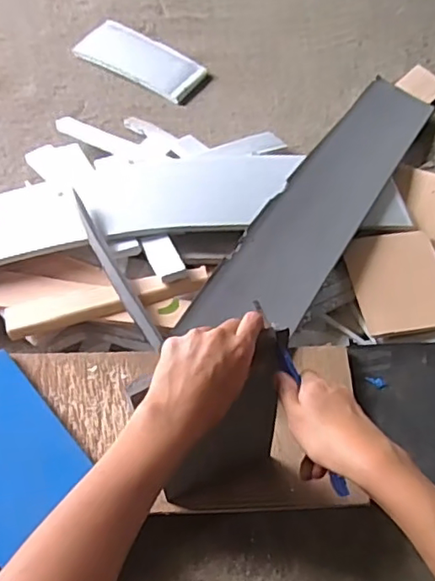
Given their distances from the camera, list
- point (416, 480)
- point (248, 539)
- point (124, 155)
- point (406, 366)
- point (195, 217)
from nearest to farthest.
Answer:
point (416, 480) → point (248, 539) → point (406, 366) → point (195, 217) → point (124, 155)

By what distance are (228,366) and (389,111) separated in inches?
32.47

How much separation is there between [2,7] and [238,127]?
58.3 centimetres

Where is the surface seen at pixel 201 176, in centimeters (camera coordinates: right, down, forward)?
(-2.2, -16.7, 94.4)

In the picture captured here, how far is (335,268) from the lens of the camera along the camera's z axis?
0.884 m

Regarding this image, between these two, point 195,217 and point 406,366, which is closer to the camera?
point 406,366

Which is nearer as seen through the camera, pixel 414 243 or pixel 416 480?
pixel 416 480

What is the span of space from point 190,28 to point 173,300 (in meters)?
0.743

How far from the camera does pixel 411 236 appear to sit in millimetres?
949

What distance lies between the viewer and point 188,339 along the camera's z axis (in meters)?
0.433

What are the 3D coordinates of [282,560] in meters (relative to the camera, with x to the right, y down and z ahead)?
(0.085, 0.352, 0.674)

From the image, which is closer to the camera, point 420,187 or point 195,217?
point 195,217

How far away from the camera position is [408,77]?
1.233m

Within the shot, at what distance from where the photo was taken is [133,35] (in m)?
1.269

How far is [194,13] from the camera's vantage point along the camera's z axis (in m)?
1.348

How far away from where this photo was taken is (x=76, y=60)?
1.231 m

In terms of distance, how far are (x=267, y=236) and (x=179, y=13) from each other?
2.320ft

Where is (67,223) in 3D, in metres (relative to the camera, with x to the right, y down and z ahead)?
(-0.213, -0.086, 0.854)

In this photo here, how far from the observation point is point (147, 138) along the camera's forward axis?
107.6 cm

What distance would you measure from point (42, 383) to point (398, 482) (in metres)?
0.535

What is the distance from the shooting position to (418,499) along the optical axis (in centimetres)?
32.0

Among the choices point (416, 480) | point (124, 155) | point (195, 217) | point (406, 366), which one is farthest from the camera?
point (124, 155)

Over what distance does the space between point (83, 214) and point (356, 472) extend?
58.9cm
